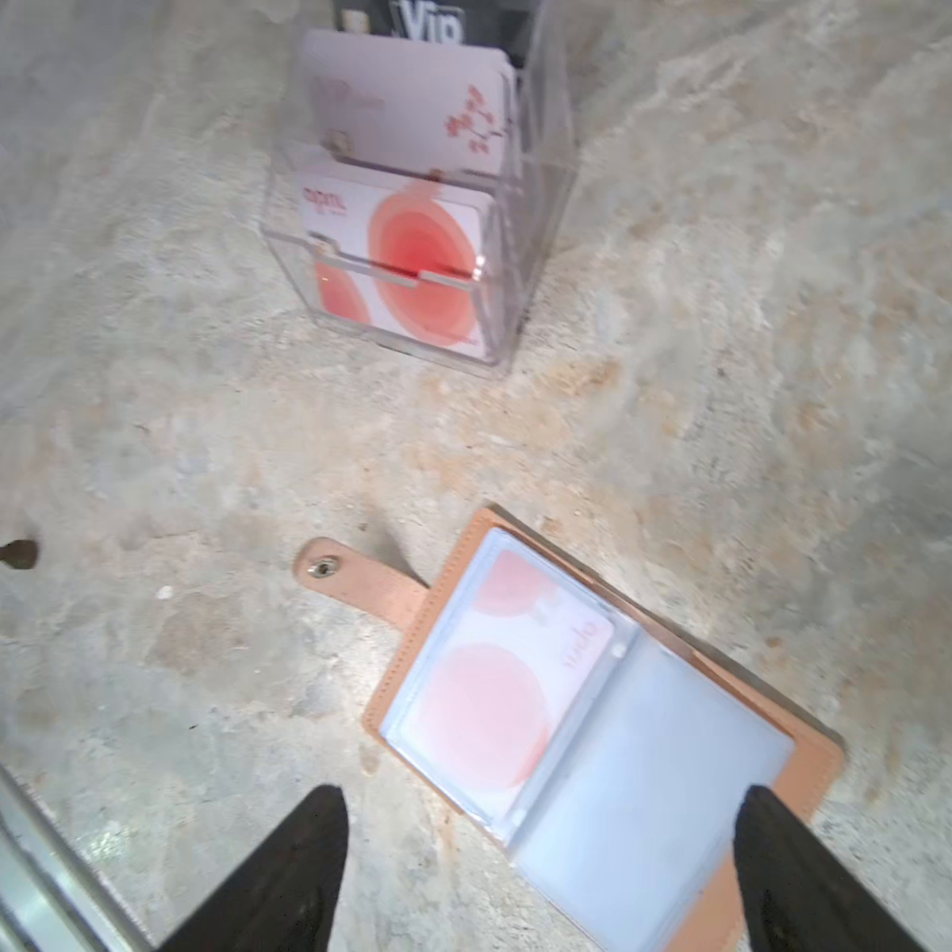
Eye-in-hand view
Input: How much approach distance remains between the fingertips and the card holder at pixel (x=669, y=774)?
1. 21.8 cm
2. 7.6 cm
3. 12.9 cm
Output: 2. 7.6 cm
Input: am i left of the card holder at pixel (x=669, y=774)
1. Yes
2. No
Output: 1. Yes
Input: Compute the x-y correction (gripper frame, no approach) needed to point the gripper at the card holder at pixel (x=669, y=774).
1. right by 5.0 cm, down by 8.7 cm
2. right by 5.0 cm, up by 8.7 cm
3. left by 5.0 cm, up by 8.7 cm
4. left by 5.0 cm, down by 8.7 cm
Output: 1. right by 5.0 cm, down by 8.7 cm
